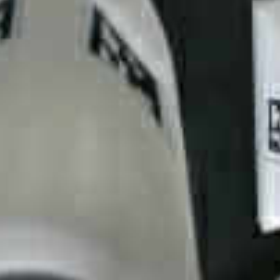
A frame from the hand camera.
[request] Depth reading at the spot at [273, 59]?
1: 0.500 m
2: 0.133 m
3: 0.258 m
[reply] 3: 0.258 m
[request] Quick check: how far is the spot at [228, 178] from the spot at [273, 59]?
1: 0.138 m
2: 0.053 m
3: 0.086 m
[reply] 2: 0.053 m
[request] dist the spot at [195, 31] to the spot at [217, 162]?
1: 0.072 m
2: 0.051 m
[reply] 2: 0.051 m
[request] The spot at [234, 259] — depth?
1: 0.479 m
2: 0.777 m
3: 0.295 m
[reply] 3: 0.295 m
